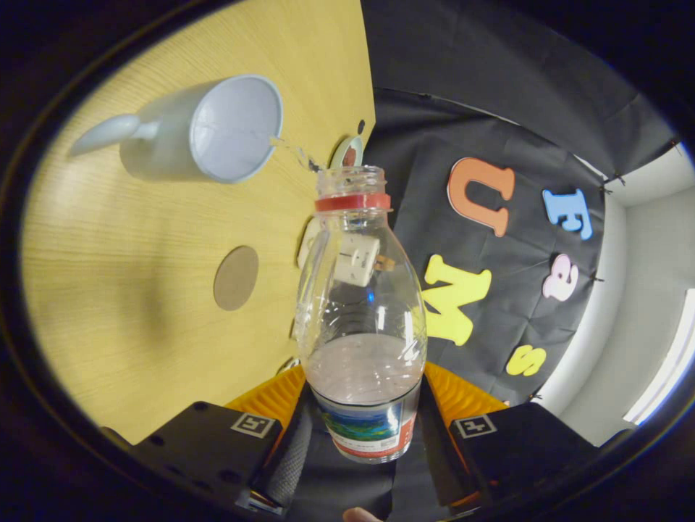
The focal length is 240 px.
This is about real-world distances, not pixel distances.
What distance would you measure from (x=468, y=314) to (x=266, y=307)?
0.717 meters

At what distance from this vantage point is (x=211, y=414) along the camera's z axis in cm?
6.4

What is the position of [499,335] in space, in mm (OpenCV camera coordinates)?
(627, 350, 791)

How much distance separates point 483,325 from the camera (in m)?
0.790

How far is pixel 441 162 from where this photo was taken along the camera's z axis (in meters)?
0.745

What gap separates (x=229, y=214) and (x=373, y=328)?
0.258 m

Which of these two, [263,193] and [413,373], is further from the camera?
[263,193]

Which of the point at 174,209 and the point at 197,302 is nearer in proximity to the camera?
the point at 174,209

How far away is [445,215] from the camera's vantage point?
0.764 metres

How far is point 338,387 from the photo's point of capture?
90 mm

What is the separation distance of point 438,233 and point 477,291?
295 mm

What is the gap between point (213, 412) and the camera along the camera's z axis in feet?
0.215

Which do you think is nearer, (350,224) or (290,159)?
(350,224)

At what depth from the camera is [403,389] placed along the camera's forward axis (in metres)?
0.089

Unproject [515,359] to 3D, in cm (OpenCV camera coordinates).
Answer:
(76.2, 51.8, 79.7)

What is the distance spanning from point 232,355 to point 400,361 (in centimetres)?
34.9

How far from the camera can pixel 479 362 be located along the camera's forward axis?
80.3 cm
